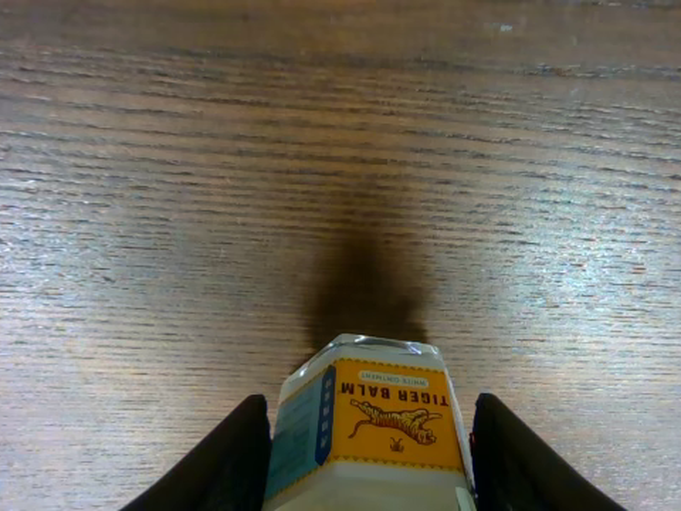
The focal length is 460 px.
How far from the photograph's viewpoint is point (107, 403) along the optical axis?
11.5 centimetres

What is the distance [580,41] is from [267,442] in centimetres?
8.9

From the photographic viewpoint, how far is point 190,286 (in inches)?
3.68

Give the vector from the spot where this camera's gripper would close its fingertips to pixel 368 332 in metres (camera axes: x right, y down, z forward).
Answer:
(0.000, -0.017, 0.008)

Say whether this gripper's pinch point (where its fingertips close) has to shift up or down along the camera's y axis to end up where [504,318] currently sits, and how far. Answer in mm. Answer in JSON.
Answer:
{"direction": "up", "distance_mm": 20}

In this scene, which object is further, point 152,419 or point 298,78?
point 152,419

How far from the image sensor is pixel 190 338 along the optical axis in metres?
0.102

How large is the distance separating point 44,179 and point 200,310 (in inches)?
1.41

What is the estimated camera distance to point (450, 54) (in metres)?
0.068

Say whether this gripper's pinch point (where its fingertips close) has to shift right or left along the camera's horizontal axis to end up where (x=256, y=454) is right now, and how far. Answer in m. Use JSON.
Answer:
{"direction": "left", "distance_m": 0.022}

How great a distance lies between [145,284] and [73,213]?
0.72 inches

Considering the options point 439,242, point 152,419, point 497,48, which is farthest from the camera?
point 152,419

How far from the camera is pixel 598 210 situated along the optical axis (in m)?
0.084

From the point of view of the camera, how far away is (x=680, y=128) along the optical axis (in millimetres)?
75

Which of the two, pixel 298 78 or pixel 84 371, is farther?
pixel 84 371

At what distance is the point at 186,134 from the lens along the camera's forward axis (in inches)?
2.95

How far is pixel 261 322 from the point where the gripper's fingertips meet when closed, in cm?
3.1

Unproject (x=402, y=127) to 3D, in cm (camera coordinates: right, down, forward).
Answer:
(1.0, -2.1, 7.4)

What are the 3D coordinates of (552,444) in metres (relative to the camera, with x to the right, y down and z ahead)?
(0.064, 0.057, 0.133)

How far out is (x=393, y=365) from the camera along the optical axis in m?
0.089

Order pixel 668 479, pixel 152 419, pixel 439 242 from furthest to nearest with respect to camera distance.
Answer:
pixel 668 479
pixel 152 419
pixel 439 242

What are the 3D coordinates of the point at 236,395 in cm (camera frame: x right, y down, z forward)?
(-2.5, 3.4, 11.4)

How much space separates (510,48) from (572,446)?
4.73 inches

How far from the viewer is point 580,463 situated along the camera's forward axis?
0.460ft

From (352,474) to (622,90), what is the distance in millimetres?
74

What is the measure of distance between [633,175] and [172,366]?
104mm
